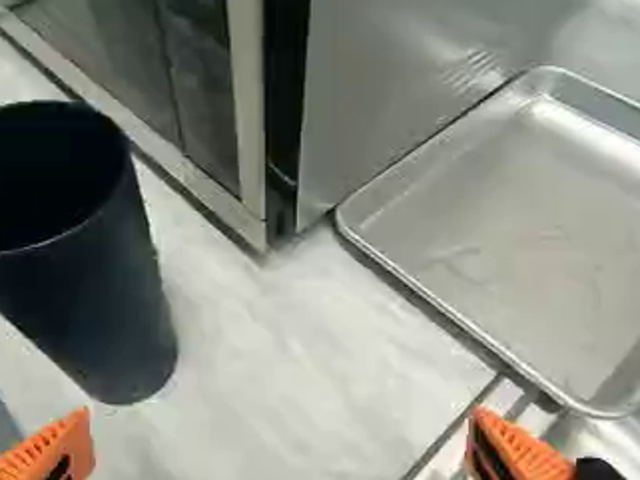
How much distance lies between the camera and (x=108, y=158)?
22.1 centimetres

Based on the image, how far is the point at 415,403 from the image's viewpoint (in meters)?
0.306

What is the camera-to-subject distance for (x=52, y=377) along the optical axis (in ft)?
0.969

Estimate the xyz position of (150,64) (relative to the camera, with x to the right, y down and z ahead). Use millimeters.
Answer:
(-107, -108, 307)

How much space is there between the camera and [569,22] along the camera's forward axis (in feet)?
1.725

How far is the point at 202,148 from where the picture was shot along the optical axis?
317 mm

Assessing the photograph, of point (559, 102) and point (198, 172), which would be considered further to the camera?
point (559, 102)

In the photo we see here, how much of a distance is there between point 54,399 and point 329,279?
0.210 metres

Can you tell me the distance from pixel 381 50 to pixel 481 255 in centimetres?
17.9

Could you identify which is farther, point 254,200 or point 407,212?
point 407,212

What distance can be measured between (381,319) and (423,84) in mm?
171

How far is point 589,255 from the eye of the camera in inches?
15.77

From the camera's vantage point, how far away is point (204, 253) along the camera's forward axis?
0.372 meters

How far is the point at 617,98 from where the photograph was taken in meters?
0.502

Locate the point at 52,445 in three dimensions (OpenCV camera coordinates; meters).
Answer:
(-0.085, 0.065, 0.138)

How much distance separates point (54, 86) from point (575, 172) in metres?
0.512

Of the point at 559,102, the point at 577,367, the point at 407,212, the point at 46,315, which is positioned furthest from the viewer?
the point at 559,102

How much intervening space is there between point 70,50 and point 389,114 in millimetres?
262

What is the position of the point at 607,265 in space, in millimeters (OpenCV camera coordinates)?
(222, 23, 394)

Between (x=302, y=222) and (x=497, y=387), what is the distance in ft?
0.572

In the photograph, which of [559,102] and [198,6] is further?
[559,102]

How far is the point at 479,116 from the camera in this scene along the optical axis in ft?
1.559

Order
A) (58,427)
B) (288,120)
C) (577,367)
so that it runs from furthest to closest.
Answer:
(577,367), (288,120), (58,427)
